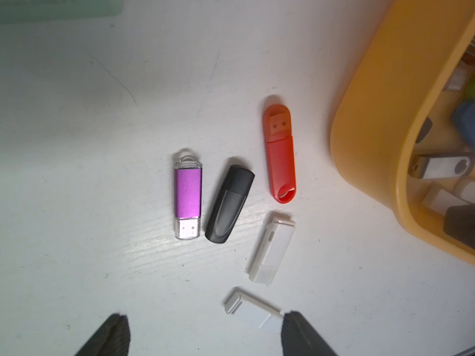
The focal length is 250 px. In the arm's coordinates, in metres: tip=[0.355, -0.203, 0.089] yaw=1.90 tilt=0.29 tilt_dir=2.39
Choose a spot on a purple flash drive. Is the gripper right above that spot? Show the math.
Purple flash drive: pixel (188, 168)
Where the gripper would land: (180, 227)
Offset right in the picture ≈ 0.006 m
Offset up in the picture ≈ 0.037 m
Picture right, in the arm's axes = (cos(yaw), sin(yaw)) = (cos(1.90), sin(1.90)) = (-0.323, 0.946)
Picture up, in the arm's axes = (-sin(yaw), cos(yaw)) = (-0.946, -0.323)
Move = offset right × picture right + offset up × picture up = 0.006 × (-0.323, 0.946) + 0.037 × (-0.946, -0.323) = (-0.037, -0.006) m
New position = tip + move = (0.355, -0.203) + (-0.037, -0.006) = (0.318, -0.209) m
Distance to move = √((-0.037)² + (-0.006)²) = 0.037 m
Lined up (within 0.02 m)? 0.037 ≥ 0.02, so no
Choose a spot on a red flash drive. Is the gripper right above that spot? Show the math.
Red flash drive: pixel (277, 116)
Where the gripper would land: (180, 227)
Offset right in the picture ≈ 0.062 m
Offset up in the picture ≈ 0.065 m
Picture right, in the arm's axes = (cos(yaw), sin(yaw)) = (cos(1.90), sin(1.90)) = (-0.323, 0.946)
Picture up, in the arm's axes = (-sin(yaw), cos(yaw)) = (-0.946, -0.323)
Move = offset right × picture right + offset up × picture up = 0.062 × (-0.323, 0.946) + 0.065 × (-0.946, -0.323) = (-0.082, 0.038) m
New position = tip + move = (0.355, -0.203) + (-0.082, 0.038) = (0.273, -0.165) m
Distance to move = √((-0.082)² + 0.038²) = 0.090 m
Lined up (within 0.02 m)? 0.090 ≥ 0.02, so no
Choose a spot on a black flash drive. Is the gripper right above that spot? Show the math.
Black flash drive: pixel (235, 188)
Where the gripper would land: (180, 227)
Offset right in the picture ≈ 0.036 m
Offset up in the picture ≈ 0.022 m
Picture right, in the arm's axes = (cos(yaw), sin(yaw)) = (cos(1.90), sin(1.90)) = (-0.323, 0.946)
Picture up, in the arm's axes = (-sin(yaw), cos(yaw)) = (-0.946, -0.323)
Move = offset right × picture right + offset up × picture up = 0.036 × (-0.323, 0.946) + 0.022 × (-0.946, -0.323) = (-0.032, 0.027) m
New position = tip + move = (0.355, -0.203) + (-0.032, 0.027) = (0.323, -0.176) m
Distance to move = √((-0.032)² + 0.027²) = 0.042 m
Lined up (within 0.02 m)? 0.042 ≥ 0.02, so no
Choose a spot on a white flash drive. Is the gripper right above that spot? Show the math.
White flash drive: pixel (279, 228)
Where the gripper would land: (180, 227)
Offset right in the picture ≈ 0.073 m
Offset up in the picture ≈ -0.010 m
Picture right, in the arm's axes = (cos(yaw), sin(yaw)) = (cos(1.90), sin(1.90)) = (-0.323, 0.946)
Picture up, in the arm's axes = (-sin(yaw), cos(yaw)) = (-0.946, -0.323)
Move = offset right × picture right + offset up × picture up = 0.073 × (-0.323, 0.946) + (-0.010) × (-0.946, -0.323) = (-0.014, 0.072) m
New position = tip + move = (0.355, -0.203) + (-0.014, 0.072) = (0.341, -0.131) m
Distance to move = √((-0.014)² + 0.072²) = 0.073 m
Lined up (within 0.02 m)? 0.073 ≥ 0.02, so no
